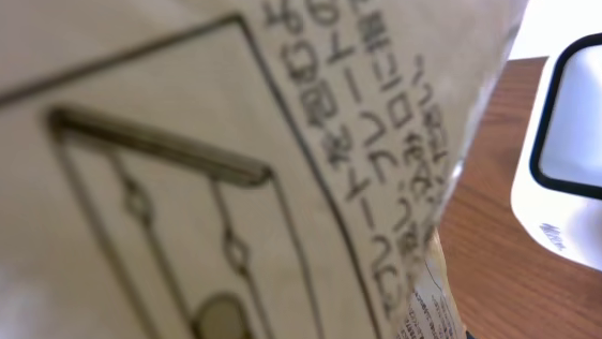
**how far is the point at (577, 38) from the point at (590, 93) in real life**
They're about 0.037 m apart.

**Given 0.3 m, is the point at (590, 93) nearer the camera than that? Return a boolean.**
True

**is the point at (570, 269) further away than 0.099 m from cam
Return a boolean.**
True

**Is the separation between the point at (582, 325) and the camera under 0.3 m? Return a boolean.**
True

